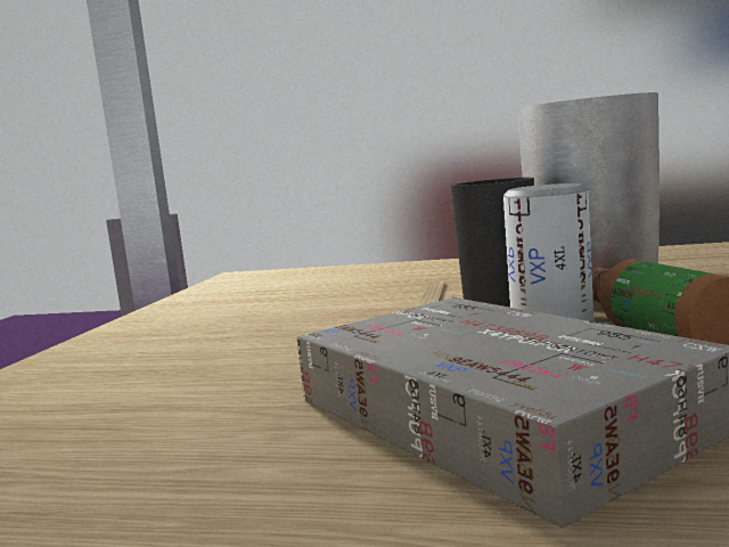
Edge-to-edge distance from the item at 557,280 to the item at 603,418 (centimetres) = 5.3
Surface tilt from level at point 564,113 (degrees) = 90
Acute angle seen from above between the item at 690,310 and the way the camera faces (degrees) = 14
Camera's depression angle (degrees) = 10
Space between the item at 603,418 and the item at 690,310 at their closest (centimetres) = 8.2
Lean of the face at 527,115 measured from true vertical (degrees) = 0
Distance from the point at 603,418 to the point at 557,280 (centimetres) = 25.1
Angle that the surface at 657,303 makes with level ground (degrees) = 74
